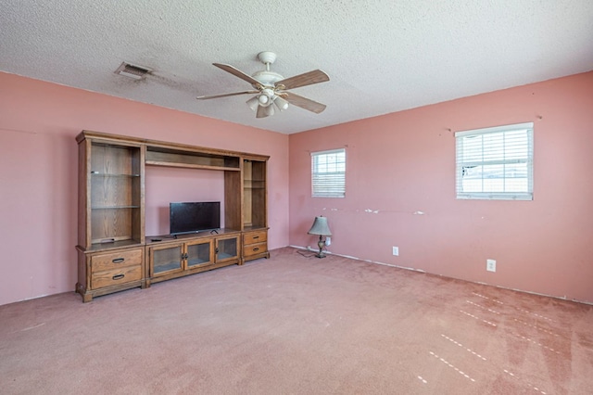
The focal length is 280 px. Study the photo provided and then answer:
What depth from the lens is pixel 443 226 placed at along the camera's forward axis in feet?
12.8

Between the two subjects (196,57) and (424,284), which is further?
(424,284)

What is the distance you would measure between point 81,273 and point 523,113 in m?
5.50

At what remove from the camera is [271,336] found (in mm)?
2316

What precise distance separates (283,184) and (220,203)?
61.3 inches

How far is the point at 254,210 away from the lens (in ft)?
17.0

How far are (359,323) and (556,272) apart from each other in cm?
241

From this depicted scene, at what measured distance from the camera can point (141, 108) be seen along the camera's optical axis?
12.8 feet

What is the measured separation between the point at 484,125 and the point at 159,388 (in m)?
4.24

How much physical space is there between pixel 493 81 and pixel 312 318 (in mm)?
3259

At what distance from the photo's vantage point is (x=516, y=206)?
10.9ft

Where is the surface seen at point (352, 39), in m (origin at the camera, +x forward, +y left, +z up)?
(2.32, -0.47, 1.32)

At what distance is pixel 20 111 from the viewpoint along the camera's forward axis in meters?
3.05

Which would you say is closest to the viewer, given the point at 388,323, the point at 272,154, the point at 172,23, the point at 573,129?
the point at 172,23

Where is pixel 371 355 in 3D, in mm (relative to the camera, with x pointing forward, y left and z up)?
(2045, -547, -1159)

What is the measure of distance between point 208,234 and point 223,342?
220 centimetres

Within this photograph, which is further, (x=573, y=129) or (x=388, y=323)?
(x=573, y=129)

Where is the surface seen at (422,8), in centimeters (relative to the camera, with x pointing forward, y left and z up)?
(194, -87, 131)

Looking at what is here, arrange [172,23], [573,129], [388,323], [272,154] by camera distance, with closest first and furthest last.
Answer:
1. [172,23]
2. [388,323]
3. [573,129]
4. [272,154]

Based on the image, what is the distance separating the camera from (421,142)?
4.12 m

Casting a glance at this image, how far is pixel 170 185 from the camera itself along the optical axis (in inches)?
168

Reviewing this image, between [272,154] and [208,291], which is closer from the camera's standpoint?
[208,291]

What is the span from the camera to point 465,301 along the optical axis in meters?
3.01
